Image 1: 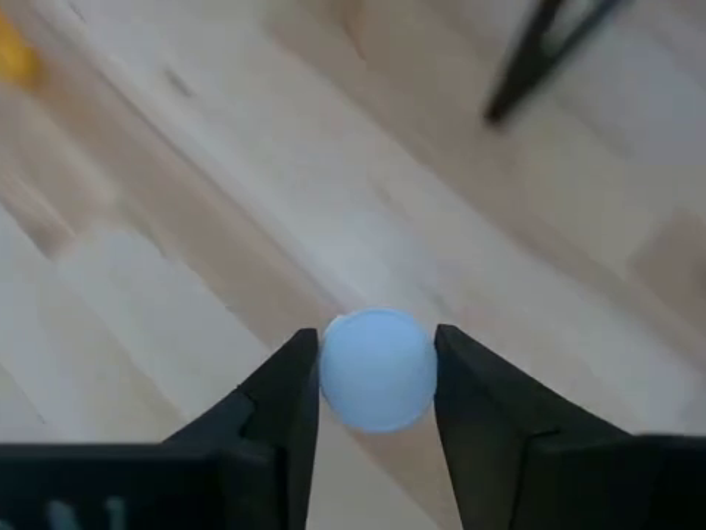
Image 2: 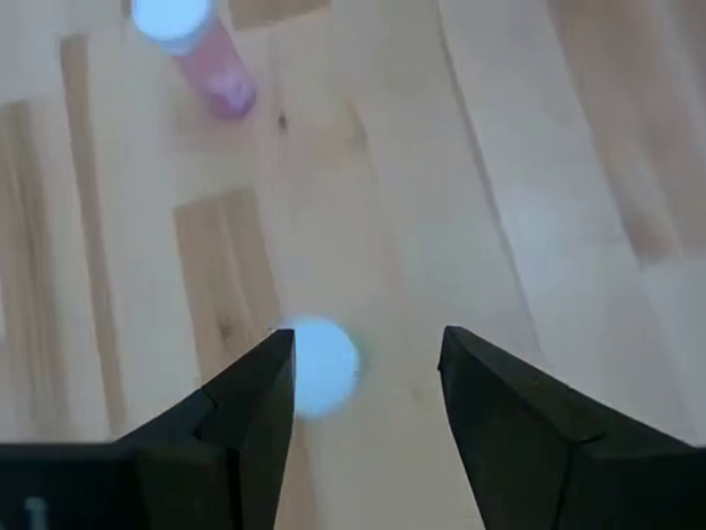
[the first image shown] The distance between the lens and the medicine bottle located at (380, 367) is 9.9 cm.
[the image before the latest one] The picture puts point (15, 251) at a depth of 20.9 cm.
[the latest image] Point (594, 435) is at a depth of 6.2 cm.
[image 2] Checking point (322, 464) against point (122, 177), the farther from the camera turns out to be point (122, 177).
